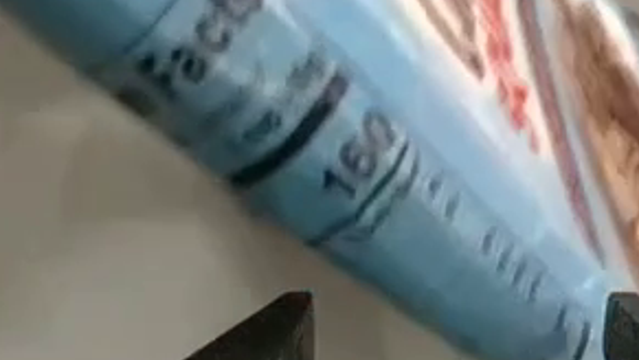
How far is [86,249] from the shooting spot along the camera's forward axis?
21.1cm

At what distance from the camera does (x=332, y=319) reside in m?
0.228

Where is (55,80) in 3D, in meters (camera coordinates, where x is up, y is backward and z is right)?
(0.032, -0.239, -0.084)

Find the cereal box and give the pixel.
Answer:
[413,84]

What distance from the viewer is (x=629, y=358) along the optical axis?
0.092 m

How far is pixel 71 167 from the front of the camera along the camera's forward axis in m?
0.224

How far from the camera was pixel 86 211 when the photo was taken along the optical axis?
0.716 ft

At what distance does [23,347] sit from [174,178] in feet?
0.229

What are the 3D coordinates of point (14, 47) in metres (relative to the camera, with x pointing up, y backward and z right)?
(0.042, -0.240, -0.097)

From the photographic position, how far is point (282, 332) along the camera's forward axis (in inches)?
3.54

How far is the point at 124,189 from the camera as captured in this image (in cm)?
22.7

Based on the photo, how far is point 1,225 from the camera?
206 mm
